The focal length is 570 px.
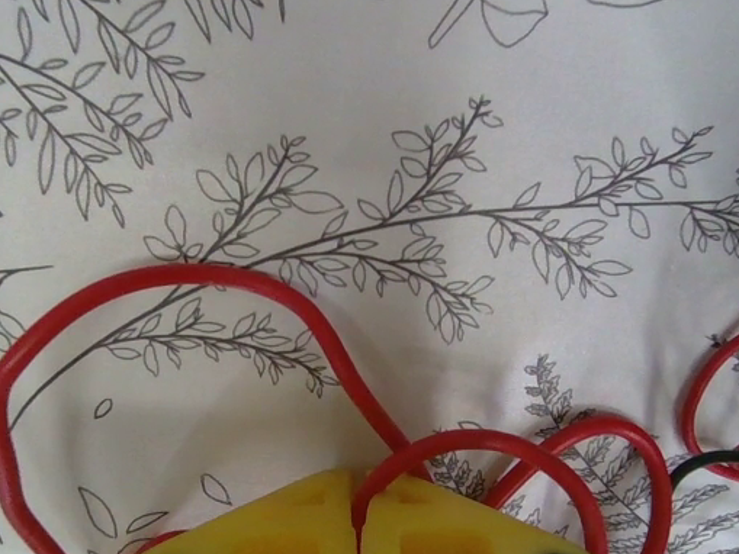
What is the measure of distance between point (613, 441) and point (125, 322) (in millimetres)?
80

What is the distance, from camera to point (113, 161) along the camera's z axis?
0.08 m

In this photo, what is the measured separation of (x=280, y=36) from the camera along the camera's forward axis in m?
0.07

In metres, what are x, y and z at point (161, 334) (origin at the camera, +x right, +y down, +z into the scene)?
(-0.031, 0.009, 0.083)

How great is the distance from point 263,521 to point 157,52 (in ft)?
0.21

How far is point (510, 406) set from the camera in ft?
0.30

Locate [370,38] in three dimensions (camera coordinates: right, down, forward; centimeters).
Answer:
(0.0, -3.2, 7.5)

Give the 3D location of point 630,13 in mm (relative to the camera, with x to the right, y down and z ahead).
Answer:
(35, -36, 78)

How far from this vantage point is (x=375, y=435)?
0.09 m

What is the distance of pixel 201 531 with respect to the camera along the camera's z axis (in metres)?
0.07

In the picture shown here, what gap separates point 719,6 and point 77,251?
9.5 cm

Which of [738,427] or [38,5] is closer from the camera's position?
[38,5]

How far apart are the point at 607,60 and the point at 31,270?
86 millimetres

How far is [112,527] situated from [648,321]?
0.303 feet

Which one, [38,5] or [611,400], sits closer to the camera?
[38,5]

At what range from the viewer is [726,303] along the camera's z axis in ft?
0.29

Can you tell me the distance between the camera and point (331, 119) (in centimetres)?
7.8

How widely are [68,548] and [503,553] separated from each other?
0.07m

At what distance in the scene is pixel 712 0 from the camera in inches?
3.09

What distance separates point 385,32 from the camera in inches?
2.97
